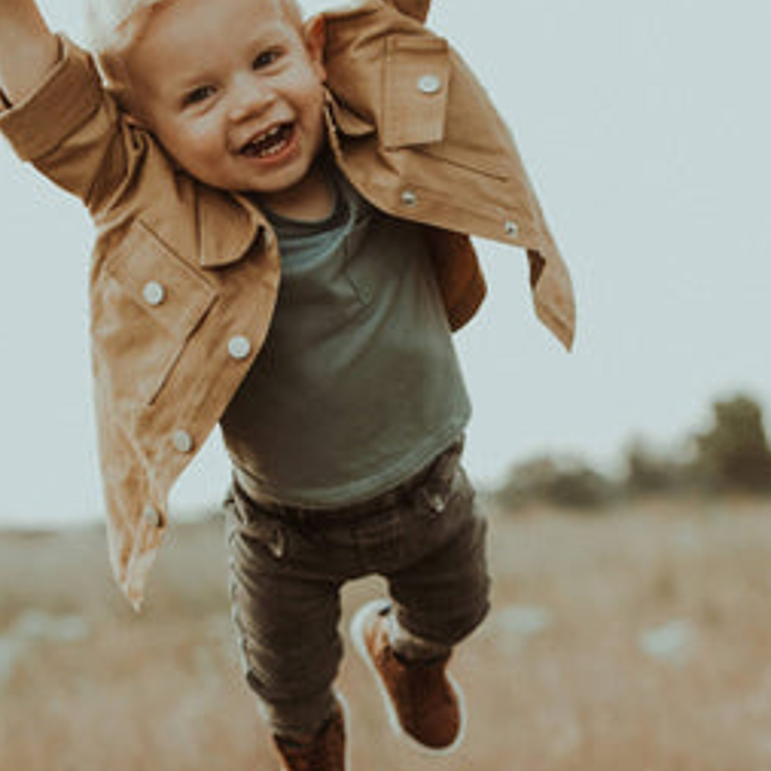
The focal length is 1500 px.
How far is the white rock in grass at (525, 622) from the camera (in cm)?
796.5
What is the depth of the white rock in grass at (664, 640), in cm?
721.5
